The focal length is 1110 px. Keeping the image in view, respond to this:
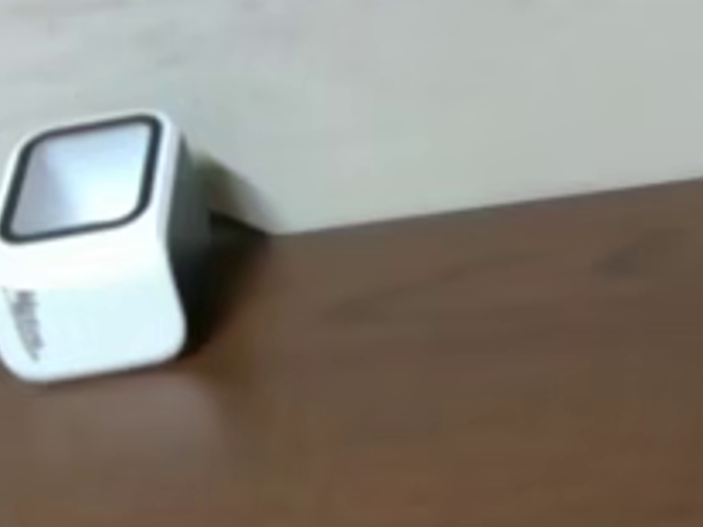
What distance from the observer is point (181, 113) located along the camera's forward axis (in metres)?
0.633

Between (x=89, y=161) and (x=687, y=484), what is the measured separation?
0.340 m

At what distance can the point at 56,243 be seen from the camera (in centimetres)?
53.4

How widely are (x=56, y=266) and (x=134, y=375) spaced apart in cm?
5.9

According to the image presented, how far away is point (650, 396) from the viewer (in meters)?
0.415

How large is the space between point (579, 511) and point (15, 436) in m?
0.268

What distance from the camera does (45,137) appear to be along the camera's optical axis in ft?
1.954

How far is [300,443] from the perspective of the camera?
1.480ft

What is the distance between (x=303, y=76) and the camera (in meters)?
0.611

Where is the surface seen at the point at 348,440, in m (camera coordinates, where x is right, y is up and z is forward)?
(0.001, -0.071, 0.444)

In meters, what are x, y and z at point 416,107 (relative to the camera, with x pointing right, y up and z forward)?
(0.038, 0.083, 0.606)

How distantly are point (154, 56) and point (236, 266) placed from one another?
117 mm

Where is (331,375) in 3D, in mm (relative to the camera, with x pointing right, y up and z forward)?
(-6, -50, 493)

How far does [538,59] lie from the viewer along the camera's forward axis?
581mm

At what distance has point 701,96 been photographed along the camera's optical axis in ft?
1.878

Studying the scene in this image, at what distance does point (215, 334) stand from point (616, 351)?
0.205 meters

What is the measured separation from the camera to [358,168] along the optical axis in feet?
2.060
